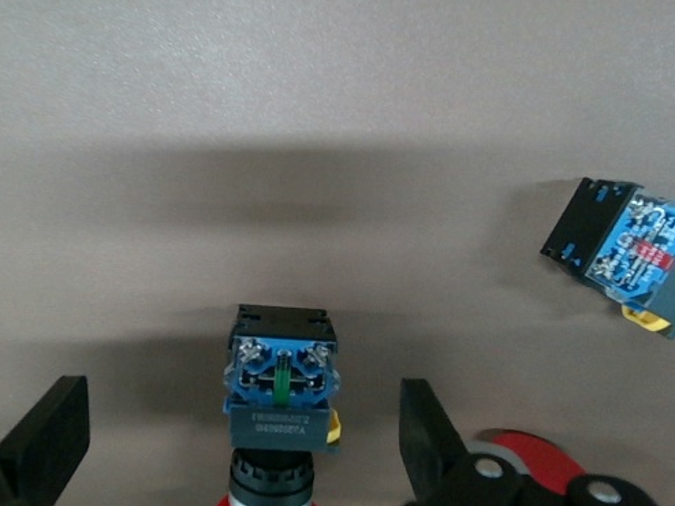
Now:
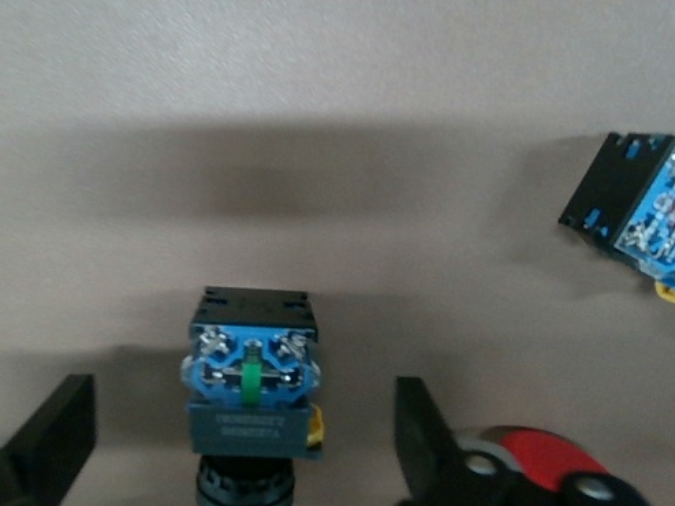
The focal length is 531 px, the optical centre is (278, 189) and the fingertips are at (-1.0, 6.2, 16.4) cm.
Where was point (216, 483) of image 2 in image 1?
[249, 473]
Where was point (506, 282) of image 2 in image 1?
[495, 303]
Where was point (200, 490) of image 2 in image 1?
[234, 479]
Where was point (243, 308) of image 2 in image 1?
[274, 323]
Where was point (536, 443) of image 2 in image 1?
[522, 444]
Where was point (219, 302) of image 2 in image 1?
[253, 318]
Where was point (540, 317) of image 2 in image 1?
[525, 334]
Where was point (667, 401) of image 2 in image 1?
[634, 408]
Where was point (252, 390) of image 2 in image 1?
[282, 392]
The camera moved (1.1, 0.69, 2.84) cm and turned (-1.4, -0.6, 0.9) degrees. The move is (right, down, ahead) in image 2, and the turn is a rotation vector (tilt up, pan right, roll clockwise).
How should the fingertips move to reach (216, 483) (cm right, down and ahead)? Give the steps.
In image 1: (249, 473)
Lens distortion: small
Without the rotation = (249, 473) rotated by (1.4, 0.6, -0.9) degrees = (259, 457)
Shift in x = 259 − 216 = 43 px
Pixels from centre = 259 − 278 = -19 px
Depth = (focal length × move right − pixels from centre × move ahead) / shift = (531 × 1.1 − (-19) × 2.84) / 43 = (584.1 − (-53.96)) / 43 = 638.06 / 43 = 14.8 cm
Right of the camera = (x − centre x) × depth / focal length = (216 − 278) × 14.8 / 531 = -1.7 cm
Down from the camera = (y − centre y) × depth / focal length = (483 − 189) × 14.8 / 531 = 8.2 cm
From the fingertips = (right, down, depth) − fingertips = (-1.7, 8.2, 14.8) − (-1.0, 6.2, 16.4) = (-0.7, 2.0, -1.6) cm
Between the fingers? no
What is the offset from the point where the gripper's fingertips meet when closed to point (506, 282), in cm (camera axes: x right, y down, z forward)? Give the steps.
In image 1: (495, 303)
Lens distortion: small
Without the rotation = (495, 303) rotated by (1.4, 0.6, -0.9) degrees = (502, 287)
Shift in y = 287 − 282 = 5 px, too small to triangulate
Depth by eye ≈ 16.9 cm
Right of the camera = (x − centre x) × depth / focal length = (506 − 278) × 16.9 / 531 = 7.3 cm
Down from the camera = (y − centre y) × depth / focal length = (282 − 189) × 16.9 / 531 = 3.0 cm
From the fingertips = (right, down, depth) − fingertips = (7.3, 3.0, 16.9) − (-1.0, 6.2, 16.4) = (8.3, -3.2, 0.5) cm
Between the fingers? no
